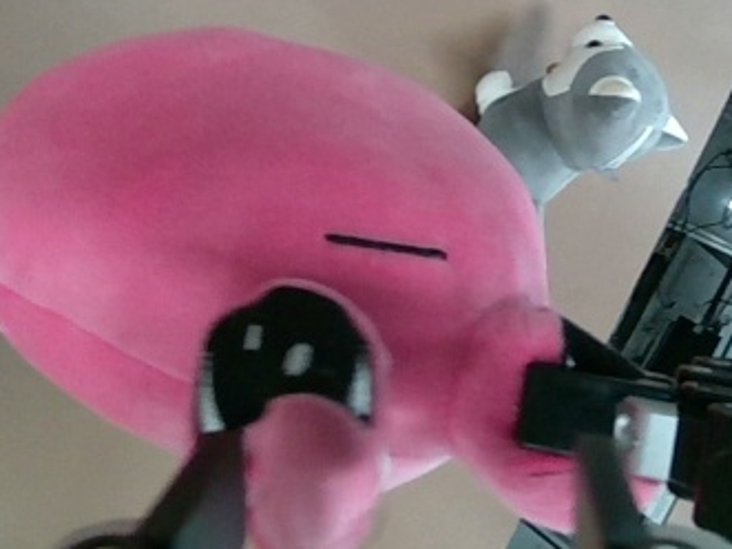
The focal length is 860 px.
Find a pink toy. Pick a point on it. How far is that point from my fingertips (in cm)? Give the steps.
Where the fingertips would meet: pixel (408, 506), depth ≈ 16.4 cm
Pink toy: pixel (262, 200), depth ≈ 24.9 cm
Ahead = object depth - fingertip depth = 24.9 - 16.4 = 8.5 cm
Right of the fingertips ≈ -4.8 cm
Down from the fingertips ≈ -5.7 cm
Total distance = sqrt(ahead^2 + right^2 + down^2) = sqrt(8.5^2 + (-4.8)^2 + (-5.7)^2) = 11.3 cm
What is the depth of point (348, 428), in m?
0.207
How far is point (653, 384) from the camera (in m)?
0.264
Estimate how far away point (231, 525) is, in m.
0.146
